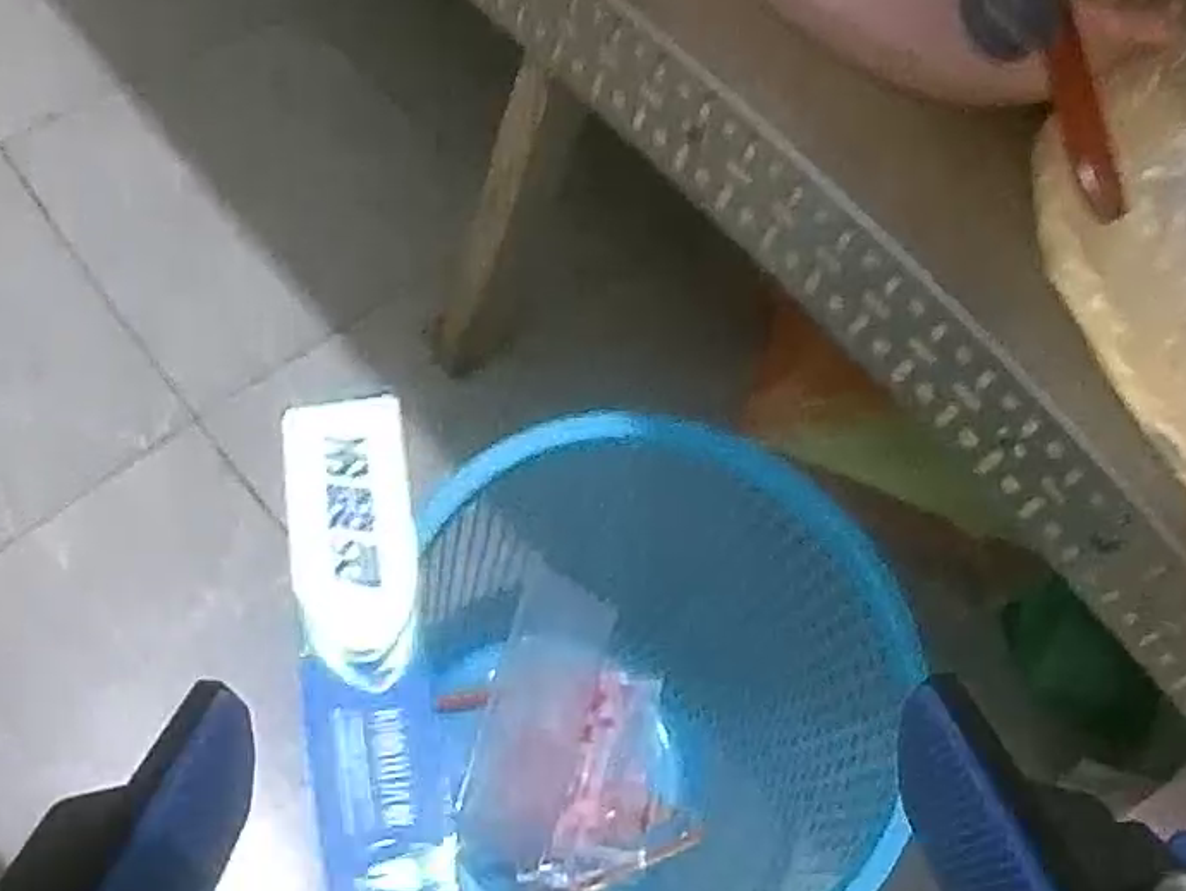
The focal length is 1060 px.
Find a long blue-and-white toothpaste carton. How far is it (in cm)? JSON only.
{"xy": [387, 835], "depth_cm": 36.9}
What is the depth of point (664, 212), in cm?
85.2
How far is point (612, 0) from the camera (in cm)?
40.3
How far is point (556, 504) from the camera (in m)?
0.521
